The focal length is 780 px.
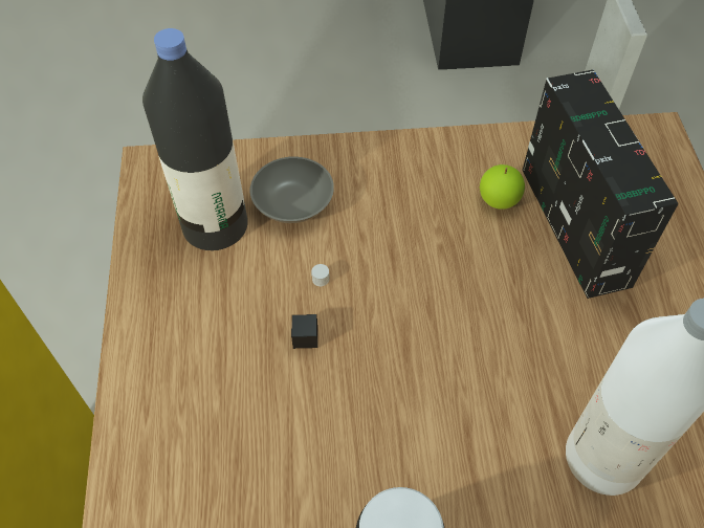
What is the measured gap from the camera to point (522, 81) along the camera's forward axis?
2.538m

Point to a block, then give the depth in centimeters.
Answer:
(304, 331), 92.1 centimeters

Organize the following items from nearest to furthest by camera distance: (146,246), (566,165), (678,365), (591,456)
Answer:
1. (678,365)
2. (591,456)
3. (566,165)
4. (146,246)

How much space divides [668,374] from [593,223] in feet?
1.027

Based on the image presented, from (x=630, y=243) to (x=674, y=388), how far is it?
0.286 metres

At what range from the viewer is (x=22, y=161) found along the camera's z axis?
7.698ft

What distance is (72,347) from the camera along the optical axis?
1.993 m

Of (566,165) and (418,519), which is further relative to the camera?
(566,165)

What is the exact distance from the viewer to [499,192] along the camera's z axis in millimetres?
1021

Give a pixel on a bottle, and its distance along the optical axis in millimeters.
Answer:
[195,145], 861 millimeters

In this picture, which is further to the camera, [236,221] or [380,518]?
[236,221]

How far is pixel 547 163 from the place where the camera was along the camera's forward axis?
101.1 centimetres

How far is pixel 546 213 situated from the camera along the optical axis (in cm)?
104.8

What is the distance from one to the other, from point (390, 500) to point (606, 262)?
15.40 inches

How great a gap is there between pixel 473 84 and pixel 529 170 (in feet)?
5.030

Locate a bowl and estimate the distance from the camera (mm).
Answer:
[291, 190], 1077 mm

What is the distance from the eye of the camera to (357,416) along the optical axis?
2.928 ft

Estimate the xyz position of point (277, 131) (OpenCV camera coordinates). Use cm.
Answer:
(-23.2, -41.0, 241.4)

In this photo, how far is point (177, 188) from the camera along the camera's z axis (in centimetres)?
92.9

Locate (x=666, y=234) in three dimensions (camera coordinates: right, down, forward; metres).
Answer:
(0.423, -0.040, 1.037)
